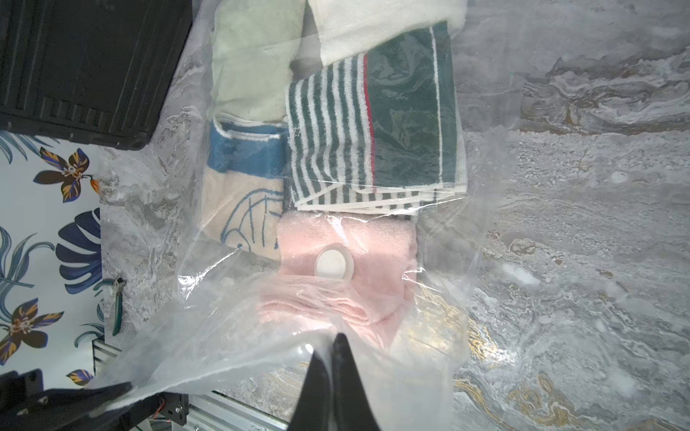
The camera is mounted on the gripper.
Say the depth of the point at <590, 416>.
It's about 23.2 cm away.
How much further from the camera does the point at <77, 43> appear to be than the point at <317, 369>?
Roughly 32.0 cm farther from the camera.
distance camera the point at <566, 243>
That's 23.7 cm.
